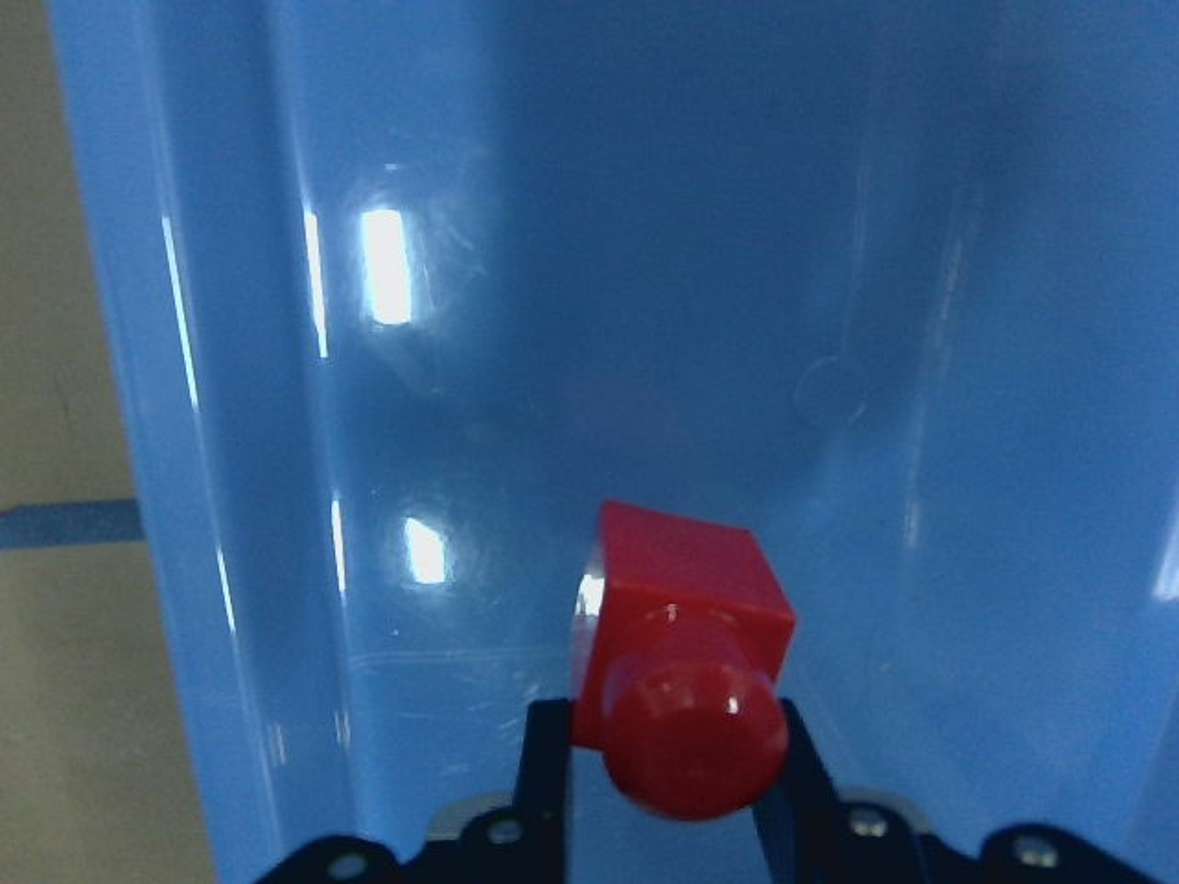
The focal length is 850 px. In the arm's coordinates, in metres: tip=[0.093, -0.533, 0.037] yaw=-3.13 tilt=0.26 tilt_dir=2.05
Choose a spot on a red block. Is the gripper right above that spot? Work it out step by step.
Red block: at (686, 617)
Going straight down, the gripper lands at: (625, 628)
Gap right in the picture ≈ 0.003 m
Gap up in the picture ≈ 0.032 m
Picture right, in the arm's axes = (cos(yaw), sin(yaw)) = (cos(-3.13), sin(-3.13)) = (-1.000, -0.012)
Picture up, in the arm's axes = (-sin(yaw), cos(yaw)) = (0.012, -1.000)
Move = gap right × picture right + gap up × picture up = 0.003 × (-1.000, -0.012) + 0.032 × (0.012, -1.000) = (-0.003, -0.032) m
Goal = tip + move = (0.093, -0.533) + (-0.003, -0.032) = (0.090, -0.565) m
Distance to move = √((-0.003)² + (-0.032)²) = 0.032 m
Lined up (within 0.02 m)? 0.032 ≥ 0.02, so no
